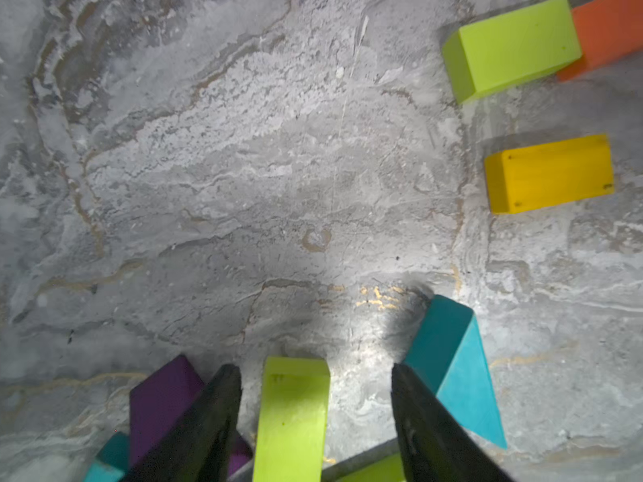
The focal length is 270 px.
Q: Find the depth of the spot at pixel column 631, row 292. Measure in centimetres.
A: 15.6 centimetres
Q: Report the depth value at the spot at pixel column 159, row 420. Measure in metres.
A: 0.112 metres
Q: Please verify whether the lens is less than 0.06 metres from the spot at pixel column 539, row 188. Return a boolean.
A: False
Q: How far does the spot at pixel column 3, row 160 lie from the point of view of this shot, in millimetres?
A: 114 millimetres
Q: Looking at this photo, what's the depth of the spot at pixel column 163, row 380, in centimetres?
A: 11.9 centimetres
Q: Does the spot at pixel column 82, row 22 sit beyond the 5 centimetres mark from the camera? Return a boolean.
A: True
